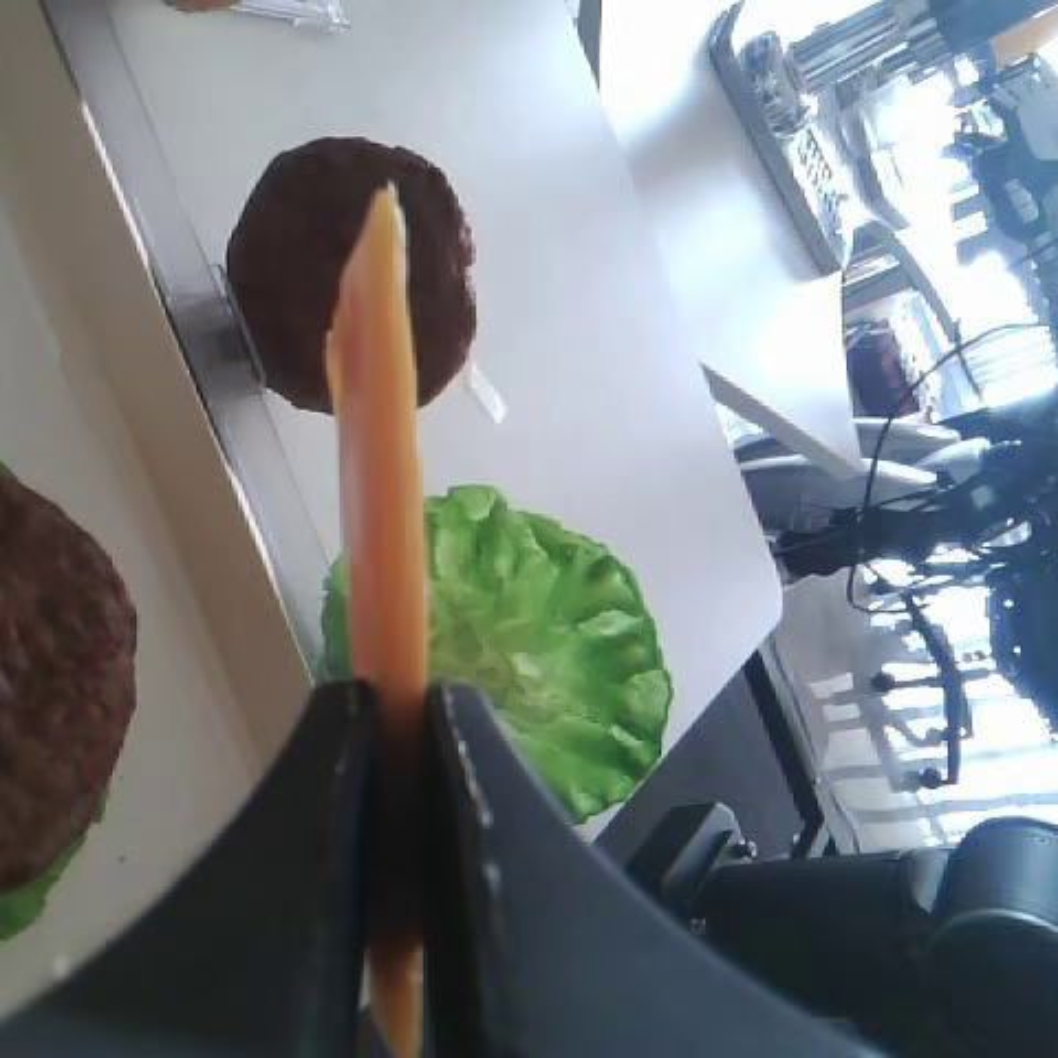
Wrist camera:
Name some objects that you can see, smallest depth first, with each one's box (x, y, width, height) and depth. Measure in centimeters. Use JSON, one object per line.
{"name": "brown burger patty", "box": [227, 139, 249, 273], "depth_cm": 32.3}
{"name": "green lettuce leaf", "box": [322, 485, 350, 335], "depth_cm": 32.8}

